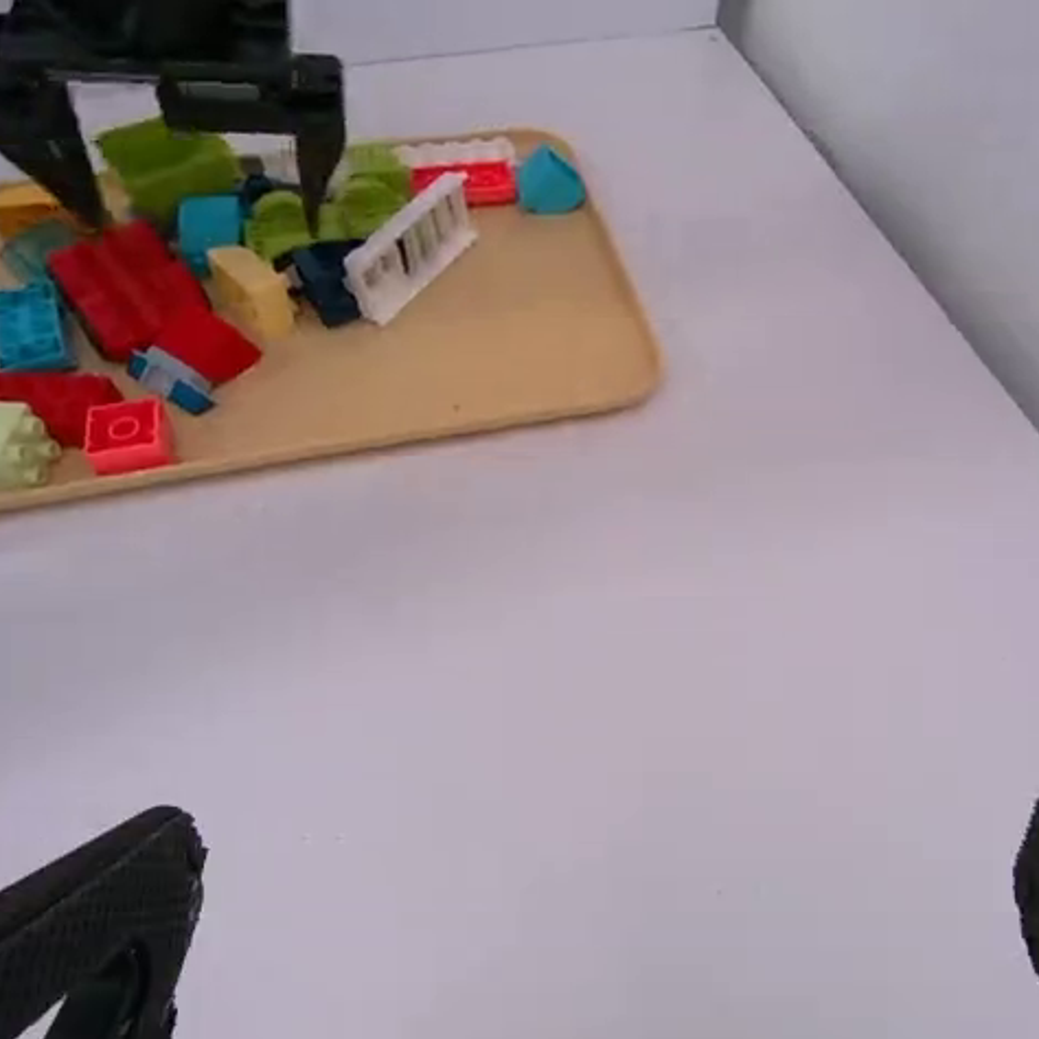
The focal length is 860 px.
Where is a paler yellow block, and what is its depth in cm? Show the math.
Location: (248, 286)
Edges: (208, 255), (293, 324)
Span in the image = √((293 − 208)² + (324 − 255)²) = 109 px
Actual span ≈ 5.5 cm
Depth = focal length × actual span ÷ span in the image = 860 × 5.5 ÷ 109 = 43.4 cm
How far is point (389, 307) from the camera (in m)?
0.479
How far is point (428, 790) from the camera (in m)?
0.329
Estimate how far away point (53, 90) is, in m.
0.362
